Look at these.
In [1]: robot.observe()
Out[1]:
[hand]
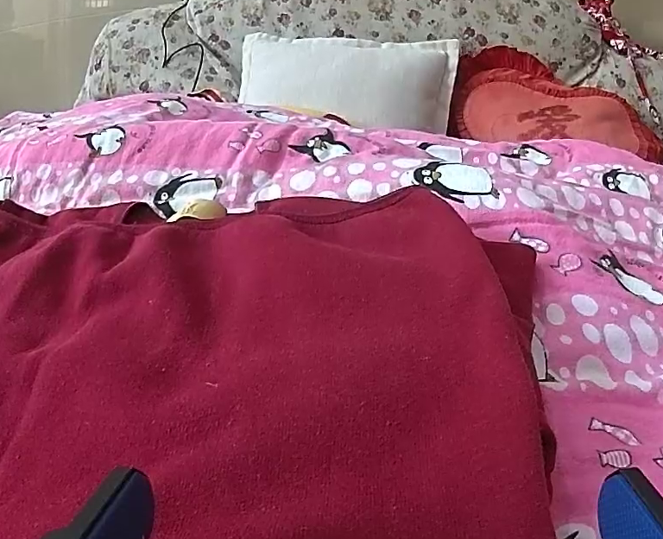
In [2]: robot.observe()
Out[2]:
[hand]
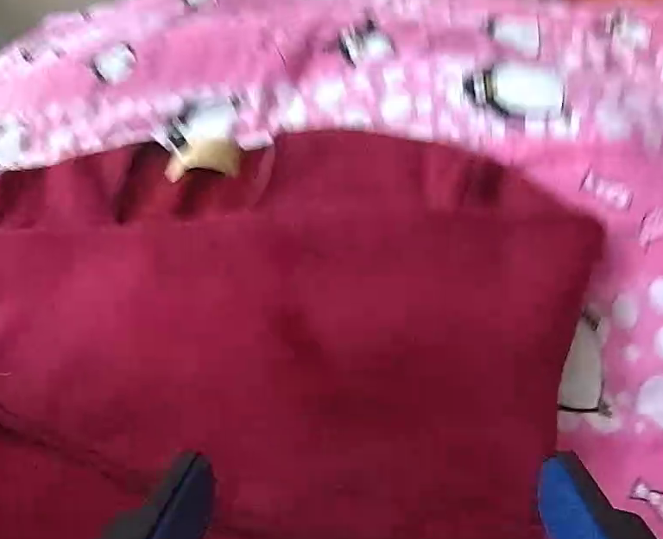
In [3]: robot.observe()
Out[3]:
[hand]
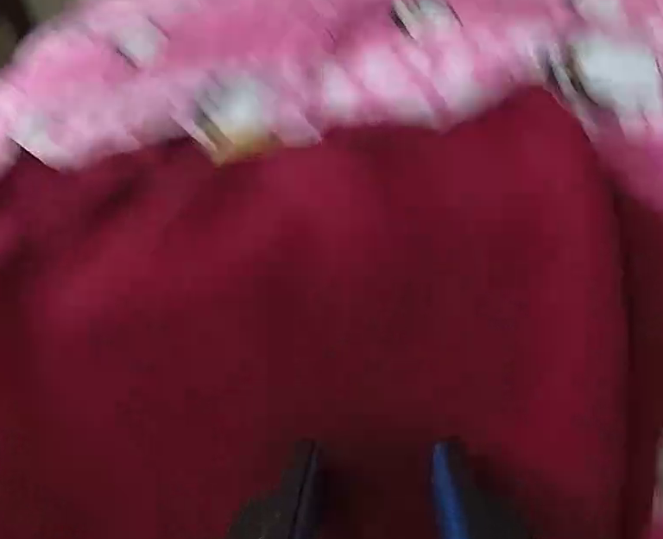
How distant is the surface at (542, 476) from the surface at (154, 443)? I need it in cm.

10.5 centimeters

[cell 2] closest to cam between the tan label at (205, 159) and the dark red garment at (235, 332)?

The dark red garment

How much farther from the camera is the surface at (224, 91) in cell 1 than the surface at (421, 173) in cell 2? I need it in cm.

77.0 centimeters

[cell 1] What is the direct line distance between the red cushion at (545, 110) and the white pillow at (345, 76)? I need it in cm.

36.9 centimeters

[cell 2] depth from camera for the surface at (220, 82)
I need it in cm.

33.2 centimeters

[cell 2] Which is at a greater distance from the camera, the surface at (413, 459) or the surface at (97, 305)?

The surface at (97, 305)

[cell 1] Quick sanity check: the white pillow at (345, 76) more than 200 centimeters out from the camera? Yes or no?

No

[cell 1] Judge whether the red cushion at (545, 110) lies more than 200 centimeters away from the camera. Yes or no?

No

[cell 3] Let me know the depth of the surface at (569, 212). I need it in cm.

14.0 centimeters

